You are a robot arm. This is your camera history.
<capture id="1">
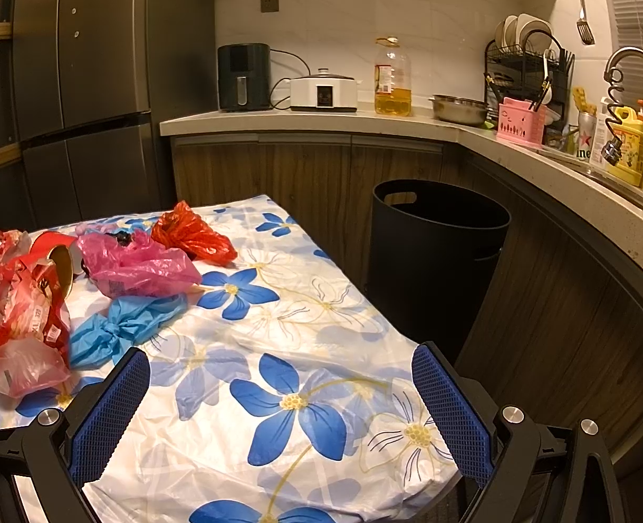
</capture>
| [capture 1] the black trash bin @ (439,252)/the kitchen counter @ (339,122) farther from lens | kitchen counter |
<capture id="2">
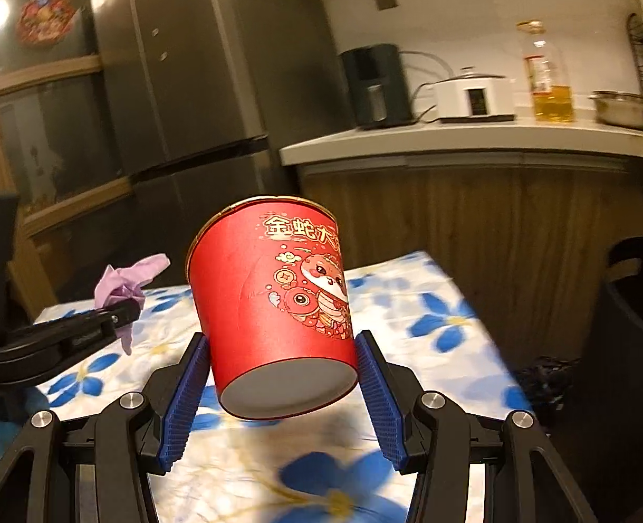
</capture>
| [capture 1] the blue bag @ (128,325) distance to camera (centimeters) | 26.7 |
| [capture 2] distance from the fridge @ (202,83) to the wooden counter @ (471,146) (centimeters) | 71.2 |
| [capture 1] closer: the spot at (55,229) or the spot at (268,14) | spot at (55,229) |
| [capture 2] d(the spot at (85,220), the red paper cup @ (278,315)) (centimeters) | 134.7 |
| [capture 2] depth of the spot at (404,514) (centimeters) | 14.4 |
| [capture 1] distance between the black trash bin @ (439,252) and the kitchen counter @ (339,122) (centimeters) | 66.0 |
